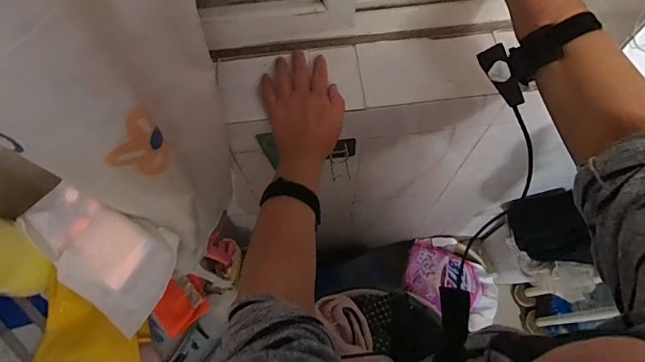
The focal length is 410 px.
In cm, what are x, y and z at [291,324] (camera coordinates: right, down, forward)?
(-2.5, 11.4, 33.0)

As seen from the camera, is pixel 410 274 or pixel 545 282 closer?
pixel 545 282

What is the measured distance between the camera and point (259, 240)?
422 millimetres

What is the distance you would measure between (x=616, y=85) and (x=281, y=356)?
1.203ft

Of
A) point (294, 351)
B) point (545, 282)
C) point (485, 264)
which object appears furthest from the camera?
point (485, 264)

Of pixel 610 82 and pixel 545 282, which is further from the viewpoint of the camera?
pixel 545 282

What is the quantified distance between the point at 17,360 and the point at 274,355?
0.44m

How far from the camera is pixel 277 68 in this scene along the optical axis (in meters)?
0.58

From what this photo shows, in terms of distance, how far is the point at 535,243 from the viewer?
3.242ft

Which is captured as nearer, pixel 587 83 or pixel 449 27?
pixel 587 83

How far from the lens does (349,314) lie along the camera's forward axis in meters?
0.82

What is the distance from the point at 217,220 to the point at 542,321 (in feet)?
3.89

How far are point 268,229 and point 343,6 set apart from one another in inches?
11.94

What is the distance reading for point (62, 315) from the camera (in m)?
0.51

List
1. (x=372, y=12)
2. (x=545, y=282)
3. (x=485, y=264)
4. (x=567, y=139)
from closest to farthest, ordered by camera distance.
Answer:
(x=567, y=139) < (x=372, y=12) < (x=545, y=282) < (x=485, y=264)

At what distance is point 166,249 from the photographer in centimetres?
51.2

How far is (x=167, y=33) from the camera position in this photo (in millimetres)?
391

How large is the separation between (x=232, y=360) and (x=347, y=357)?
0.53m

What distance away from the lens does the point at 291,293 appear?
1.329 ft

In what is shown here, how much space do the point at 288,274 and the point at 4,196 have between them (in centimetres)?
45.3

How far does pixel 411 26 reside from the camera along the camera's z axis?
23.38 inches

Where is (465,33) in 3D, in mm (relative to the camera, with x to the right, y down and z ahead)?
(209, -215, 604)

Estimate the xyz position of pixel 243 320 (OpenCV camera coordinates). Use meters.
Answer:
(-0.065, 0.115, 0.341)
